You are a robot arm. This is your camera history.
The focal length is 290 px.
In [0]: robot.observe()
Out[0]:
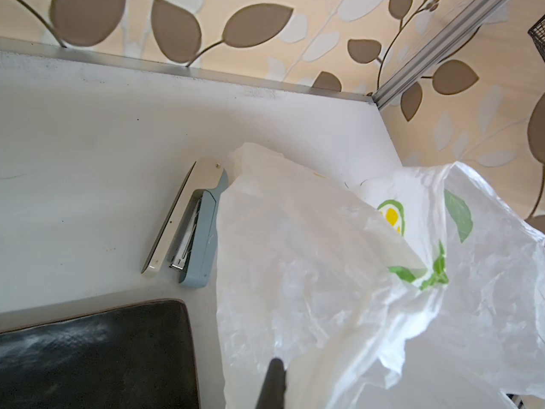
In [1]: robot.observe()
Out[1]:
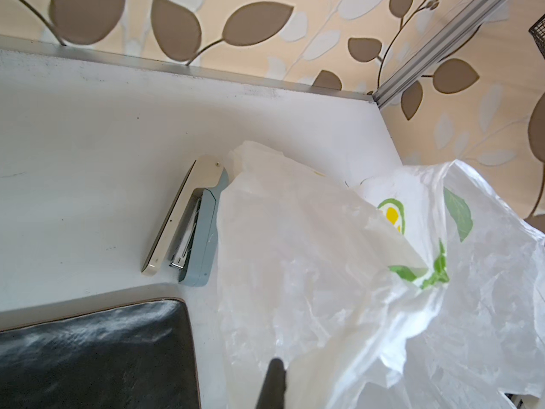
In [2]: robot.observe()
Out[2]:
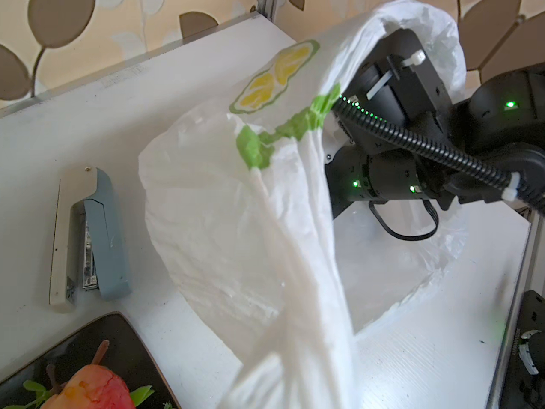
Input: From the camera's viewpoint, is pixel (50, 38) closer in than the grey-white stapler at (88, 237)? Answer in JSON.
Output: {"result": false}
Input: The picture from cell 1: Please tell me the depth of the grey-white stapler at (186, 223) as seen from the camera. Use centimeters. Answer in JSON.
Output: {"result_cm": 33.6}
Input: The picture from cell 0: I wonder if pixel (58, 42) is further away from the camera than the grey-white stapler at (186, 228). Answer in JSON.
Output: {"result": true}
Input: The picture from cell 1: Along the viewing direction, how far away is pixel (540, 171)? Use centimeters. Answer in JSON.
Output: {"result_cm": 52.4}
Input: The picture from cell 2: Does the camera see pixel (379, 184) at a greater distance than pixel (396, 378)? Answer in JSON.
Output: {"result": false}
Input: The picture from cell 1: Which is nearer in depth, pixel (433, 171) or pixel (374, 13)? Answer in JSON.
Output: {"result": "pixel (433, 171)"}
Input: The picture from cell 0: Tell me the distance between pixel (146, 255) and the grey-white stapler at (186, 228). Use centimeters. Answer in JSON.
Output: {"result_cm": 5.2}
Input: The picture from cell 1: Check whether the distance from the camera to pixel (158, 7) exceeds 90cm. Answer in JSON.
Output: {"result": false}
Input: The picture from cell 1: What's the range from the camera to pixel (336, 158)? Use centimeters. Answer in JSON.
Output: {"result_cm": 56.1}
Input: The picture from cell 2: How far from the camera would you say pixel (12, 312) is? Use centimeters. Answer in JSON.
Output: {"result_cm": 30.0}
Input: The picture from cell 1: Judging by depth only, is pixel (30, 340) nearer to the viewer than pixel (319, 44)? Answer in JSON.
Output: {"result": true}
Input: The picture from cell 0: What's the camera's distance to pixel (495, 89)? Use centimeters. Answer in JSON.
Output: {"result_cm": 57.1}
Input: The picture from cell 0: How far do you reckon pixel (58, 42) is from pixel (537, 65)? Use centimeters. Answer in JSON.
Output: {"result_cm": 78.3}
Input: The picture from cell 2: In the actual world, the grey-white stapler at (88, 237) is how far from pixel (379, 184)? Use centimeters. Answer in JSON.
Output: {"result_cm": 30.4}
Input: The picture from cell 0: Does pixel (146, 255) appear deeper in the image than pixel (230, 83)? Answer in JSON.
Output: {"result": false}
